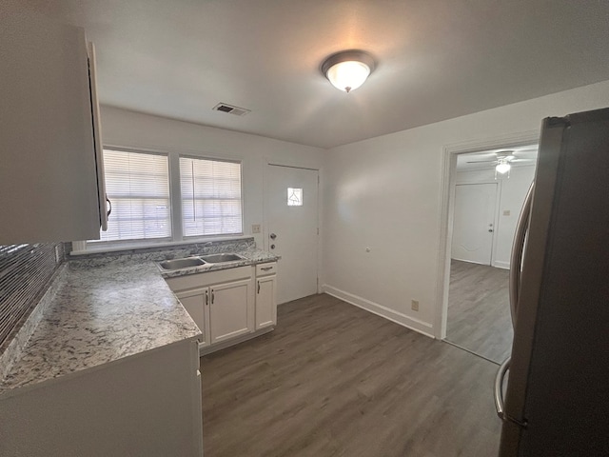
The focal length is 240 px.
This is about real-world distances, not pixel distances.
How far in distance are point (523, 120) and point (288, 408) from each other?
3.09 m

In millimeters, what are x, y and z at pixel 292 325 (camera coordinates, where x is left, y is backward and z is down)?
(152, -3100, 1231)

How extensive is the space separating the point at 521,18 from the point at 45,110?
6.66 ft

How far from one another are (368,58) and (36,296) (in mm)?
2343

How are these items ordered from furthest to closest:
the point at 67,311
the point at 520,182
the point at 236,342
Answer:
the point at 520,182 → the point at 236,342 → the point at 67,311

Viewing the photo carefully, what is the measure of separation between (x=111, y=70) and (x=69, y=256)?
1697 mm

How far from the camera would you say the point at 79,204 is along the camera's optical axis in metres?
0.86

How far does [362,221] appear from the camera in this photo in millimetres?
3592

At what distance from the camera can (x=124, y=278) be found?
2.01 metres

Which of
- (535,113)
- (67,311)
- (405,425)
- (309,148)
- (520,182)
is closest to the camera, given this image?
(67,311)

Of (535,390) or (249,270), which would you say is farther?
(249,270)

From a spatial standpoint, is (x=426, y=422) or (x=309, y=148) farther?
(x=309, y=148)

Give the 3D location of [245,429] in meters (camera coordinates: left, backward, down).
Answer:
(0.41, -1.66, 1.37)

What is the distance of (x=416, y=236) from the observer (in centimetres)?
296

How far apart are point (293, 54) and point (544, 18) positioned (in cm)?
126

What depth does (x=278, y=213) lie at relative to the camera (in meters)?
3.63

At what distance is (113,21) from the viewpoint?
3.99ft

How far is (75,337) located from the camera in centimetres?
113

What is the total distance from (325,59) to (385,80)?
54 cm

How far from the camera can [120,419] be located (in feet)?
3.46

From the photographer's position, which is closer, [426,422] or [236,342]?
[426,422]

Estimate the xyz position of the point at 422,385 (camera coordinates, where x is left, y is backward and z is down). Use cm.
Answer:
(-101, -208, 134)

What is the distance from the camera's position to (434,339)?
9.15 feet
